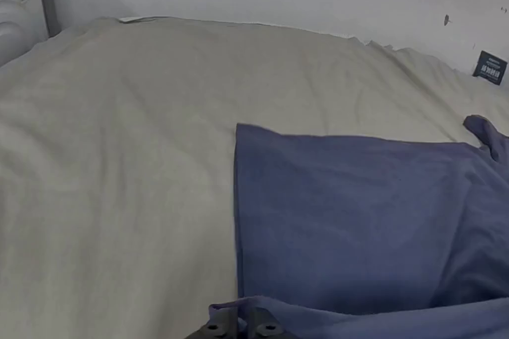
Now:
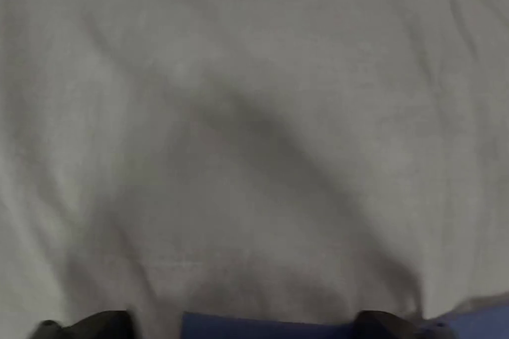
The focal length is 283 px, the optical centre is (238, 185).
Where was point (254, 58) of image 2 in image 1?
[257, 125]
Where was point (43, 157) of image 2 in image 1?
[180, 144]
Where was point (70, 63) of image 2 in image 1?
[185, 118]
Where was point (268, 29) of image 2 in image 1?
[263, 116]
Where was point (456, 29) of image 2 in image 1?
[349, 114]
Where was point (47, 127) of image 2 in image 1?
[180, 136]
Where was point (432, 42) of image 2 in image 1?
[332, 120]
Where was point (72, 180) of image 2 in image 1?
[195, 151]
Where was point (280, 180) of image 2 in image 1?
[266, 155]
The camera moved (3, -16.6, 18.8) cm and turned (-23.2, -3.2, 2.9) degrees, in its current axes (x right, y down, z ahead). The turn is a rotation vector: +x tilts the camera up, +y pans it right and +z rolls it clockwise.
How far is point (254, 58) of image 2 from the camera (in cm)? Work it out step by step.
Same point in image 1: (257, 125)
Lens distortion: too large to triangulate
Estimated depth ≈ 12.7 cm
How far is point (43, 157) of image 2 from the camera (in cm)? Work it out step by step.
Same point in image 1: (180, 144)
Lens distortion: too large to triangulate
Estimated depth ≈ 10.9 cm
